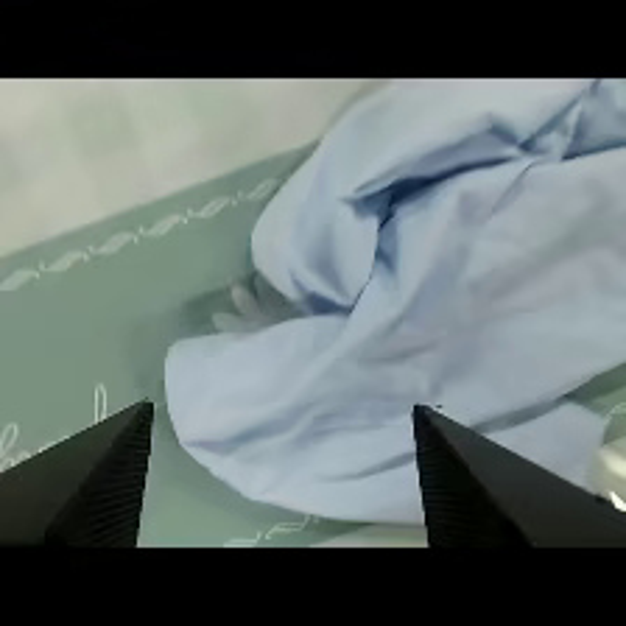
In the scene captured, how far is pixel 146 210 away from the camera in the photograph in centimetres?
43.2

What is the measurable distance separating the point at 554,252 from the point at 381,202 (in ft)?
0.39

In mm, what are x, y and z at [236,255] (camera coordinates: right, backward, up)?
(-36, -434, 44)

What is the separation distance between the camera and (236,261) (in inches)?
17.09

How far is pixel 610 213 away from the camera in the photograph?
44.0cm

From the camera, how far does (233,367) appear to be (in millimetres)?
435

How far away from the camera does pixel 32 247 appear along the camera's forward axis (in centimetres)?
43.3

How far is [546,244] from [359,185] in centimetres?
12.9

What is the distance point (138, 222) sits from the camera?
43.3 centimetres

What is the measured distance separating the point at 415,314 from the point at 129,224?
19.3cm

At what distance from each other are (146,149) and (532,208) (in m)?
0.25

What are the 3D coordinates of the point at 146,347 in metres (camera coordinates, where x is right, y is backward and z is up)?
(-0.095, -0.440, -0.016)

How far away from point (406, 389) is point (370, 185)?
5.35 inches

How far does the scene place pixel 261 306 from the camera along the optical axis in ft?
1.43

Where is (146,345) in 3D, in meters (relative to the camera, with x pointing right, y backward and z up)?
(-0.095, -0.440, -0.014)

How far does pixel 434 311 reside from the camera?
43.7 cm

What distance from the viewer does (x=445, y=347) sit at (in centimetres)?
44.5

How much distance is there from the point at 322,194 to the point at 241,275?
74 millimetres
